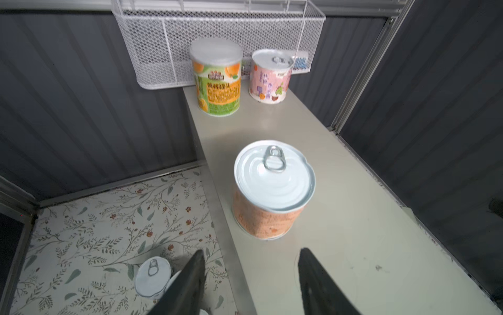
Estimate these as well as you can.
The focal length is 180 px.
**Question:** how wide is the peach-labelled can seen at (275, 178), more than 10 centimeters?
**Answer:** No.

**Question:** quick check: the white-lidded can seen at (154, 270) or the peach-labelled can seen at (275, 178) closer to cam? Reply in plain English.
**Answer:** The peach-labelled can is nearer the lens.

